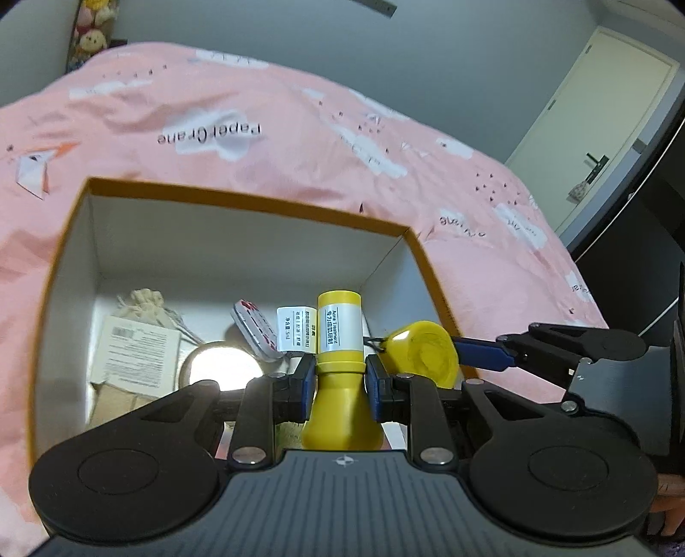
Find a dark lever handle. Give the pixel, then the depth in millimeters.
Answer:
[598,169], 1545 millimeters

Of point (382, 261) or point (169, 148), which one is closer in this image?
point (382, 261)

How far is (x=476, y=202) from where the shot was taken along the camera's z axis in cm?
80.9

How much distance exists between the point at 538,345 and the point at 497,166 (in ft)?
3.544

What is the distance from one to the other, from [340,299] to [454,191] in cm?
74.8

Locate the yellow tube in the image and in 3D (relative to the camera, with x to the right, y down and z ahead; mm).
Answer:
[338, 342], at (-3, 24, 137)

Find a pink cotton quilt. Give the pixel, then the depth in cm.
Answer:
(266, 142), 44.4 cm

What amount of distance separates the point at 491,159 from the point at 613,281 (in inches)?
52.57

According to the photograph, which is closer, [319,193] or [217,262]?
[217,262]

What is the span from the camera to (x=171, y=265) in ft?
0.855

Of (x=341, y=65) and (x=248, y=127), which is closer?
(x=248, y=127)

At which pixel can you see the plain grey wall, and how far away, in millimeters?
(450,56), 1595 millimeters

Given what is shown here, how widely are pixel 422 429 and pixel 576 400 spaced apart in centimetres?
9.6

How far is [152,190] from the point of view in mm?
193

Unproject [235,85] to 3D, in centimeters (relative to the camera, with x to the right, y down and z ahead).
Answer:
(-19.6, -36.4, 47.0)

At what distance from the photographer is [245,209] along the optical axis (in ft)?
0.780

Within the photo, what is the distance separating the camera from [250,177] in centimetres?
43.0

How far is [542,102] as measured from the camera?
1.863 metres

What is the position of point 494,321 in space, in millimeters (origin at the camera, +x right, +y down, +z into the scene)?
(151, 34, 297)

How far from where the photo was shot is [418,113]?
191.3cm

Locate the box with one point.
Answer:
(256, 205)

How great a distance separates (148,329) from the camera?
0.211 metres
